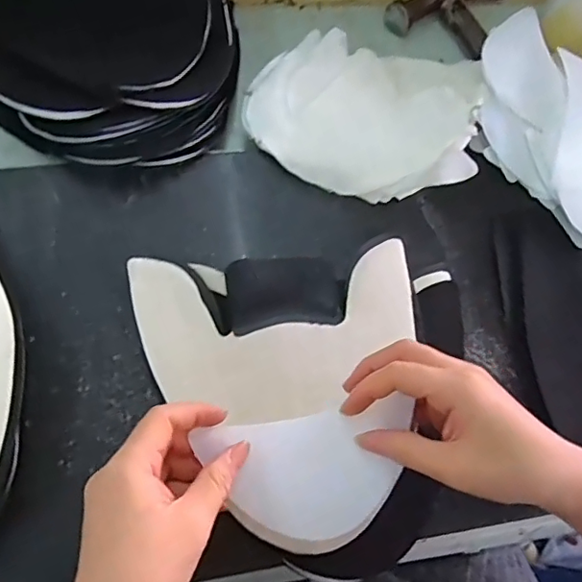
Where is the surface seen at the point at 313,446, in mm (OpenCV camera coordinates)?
(14, 94, 328)

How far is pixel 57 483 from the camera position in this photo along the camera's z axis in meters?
0.330

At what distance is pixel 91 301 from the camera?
375mm

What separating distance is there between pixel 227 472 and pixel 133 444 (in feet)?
0.183

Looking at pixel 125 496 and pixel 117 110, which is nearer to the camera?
pixel 125 496

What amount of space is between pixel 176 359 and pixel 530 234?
0.286m

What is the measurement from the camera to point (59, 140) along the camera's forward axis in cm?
40.9

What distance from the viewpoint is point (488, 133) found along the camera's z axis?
444 mm

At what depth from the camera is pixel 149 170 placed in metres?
0.415

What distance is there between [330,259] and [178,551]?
0.222 metres

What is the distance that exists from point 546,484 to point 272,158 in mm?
291

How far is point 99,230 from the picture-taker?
395 mm

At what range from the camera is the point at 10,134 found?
447 mm

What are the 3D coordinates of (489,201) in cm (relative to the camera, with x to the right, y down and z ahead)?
(15.9, -7.2, 43.4)

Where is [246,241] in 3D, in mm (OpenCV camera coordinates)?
(-33, -37, 404)

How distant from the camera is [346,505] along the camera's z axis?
31.8 centimetres

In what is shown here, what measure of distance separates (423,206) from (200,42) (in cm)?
22.6

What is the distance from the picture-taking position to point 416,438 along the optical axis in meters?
0.304

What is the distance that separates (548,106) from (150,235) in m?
0.344

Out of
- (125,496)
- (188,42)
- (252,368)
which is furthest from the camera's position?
(188,42)

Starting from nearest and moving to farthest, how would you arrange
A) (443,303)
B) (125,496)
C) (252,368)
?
(125,496) → (252,368) → (443,303)

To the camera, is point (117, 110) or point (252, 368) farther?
point (117, 110)

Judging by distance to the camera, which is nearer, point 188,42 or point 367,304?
point 367,304
